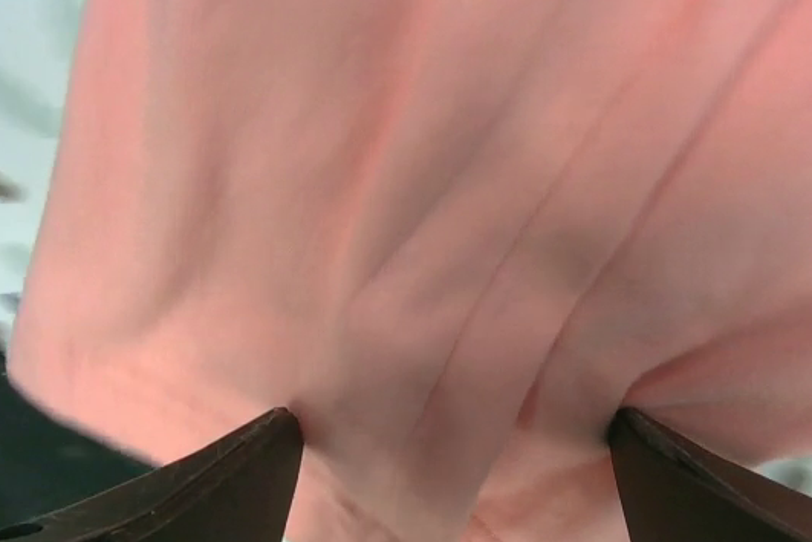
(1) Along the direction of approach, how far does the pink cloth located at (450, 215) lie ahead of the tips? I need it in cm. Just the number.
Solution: 1.6
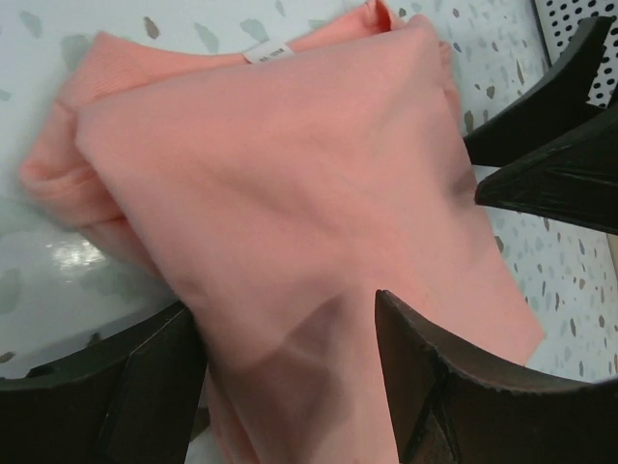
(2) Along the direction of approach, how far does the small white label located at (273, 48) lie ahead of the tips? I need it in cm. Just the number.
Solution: 11.2
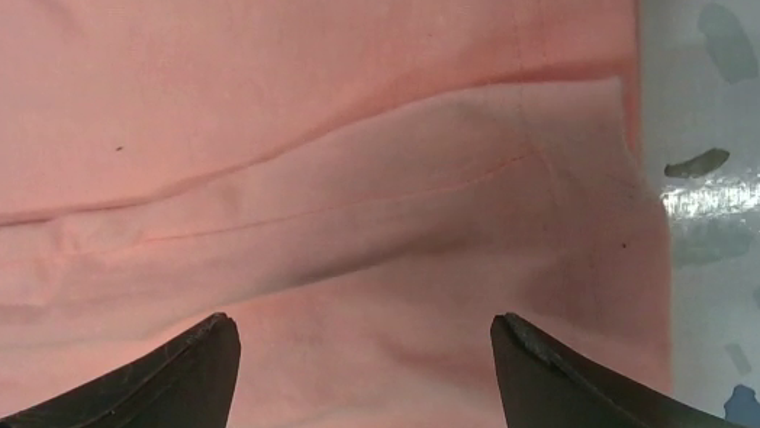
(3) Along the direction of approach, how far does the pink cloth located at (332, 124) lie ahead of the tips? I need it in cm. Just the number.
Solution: 5.3
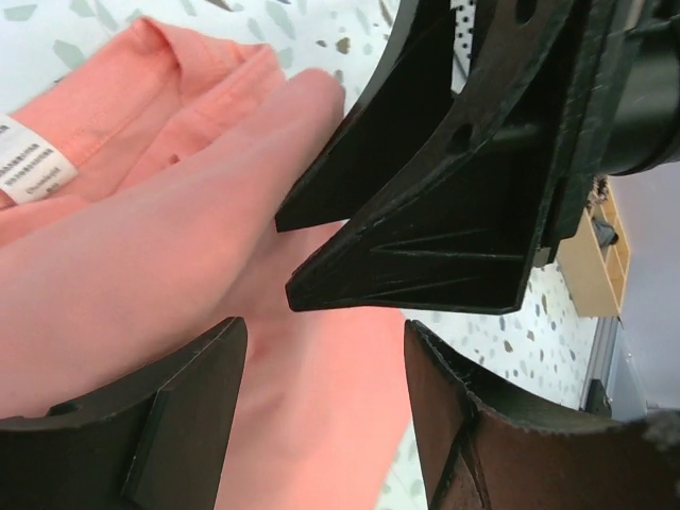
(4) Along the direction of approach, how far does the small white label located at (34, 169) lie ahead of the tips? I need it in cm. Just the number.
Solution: 4.8
